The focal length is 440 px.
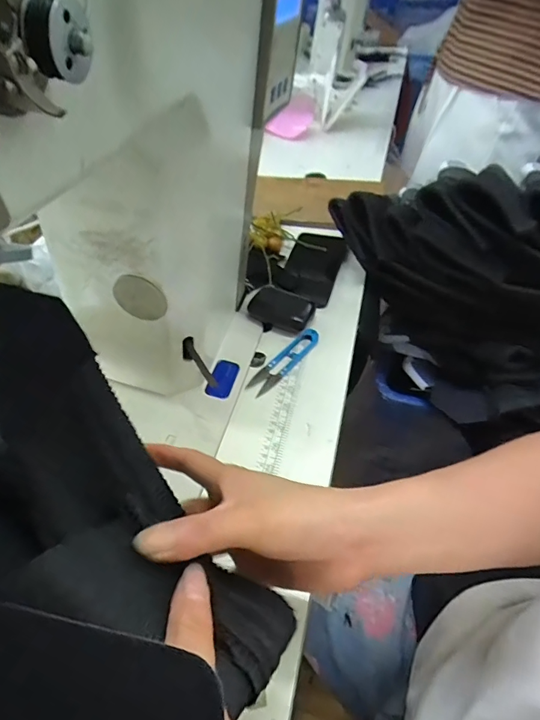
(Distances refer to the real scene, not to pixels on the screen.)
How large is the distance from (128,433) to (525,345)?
531 millimetres

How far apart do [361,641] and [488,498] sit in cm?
31.2

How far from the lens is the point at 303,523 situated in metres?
0.228

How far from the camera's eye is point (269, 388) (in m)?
0.498

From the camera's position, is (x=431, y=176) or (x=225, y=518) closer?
(x=225, y=518)

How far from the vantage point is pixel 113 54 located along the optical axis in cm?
17.6

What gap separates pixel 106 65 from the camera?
17.9 centimetres

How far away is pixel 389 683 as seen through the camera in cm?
44.4

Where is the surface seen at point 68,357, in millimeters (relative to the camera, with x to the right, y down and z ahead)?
(-135, -1, 292)

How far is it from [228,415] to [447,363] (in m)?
0.400

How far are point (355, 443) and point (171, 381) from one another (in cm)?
51.8

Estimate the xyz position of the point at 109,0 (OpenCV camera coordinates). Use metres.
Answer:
(-0.060, -0.134, 0.162)

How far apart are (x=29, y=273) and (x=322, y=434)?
385mm

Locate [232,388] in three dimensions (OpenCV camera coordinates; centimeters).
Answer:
(-4.3, 3.3, 50.4)

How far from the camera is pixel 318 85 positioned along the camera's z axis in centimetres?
111.8

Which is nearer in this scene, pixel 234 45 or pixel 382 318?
pixel 234 45

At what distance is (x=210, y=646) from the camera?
198 mm

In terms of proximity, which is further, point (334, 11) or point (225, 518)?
point (334, 11)

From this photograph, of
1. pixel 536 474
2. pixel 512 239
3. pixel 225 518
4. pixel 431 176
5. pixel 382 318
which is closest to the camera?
pixel 225 518

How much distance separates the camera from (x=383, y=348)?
76.1 centimetres

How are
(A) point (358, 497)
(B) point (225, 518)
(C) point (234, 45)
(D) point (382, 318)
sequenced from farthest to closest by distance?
1. (D) point (382, 318)
2. (C) point (234, 45)
3. (A) point (358, 497)
4. (B) point (225, 518)

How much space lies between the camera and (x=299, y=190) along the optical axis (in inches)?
35.06

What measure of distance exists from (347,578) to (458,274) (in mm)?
435
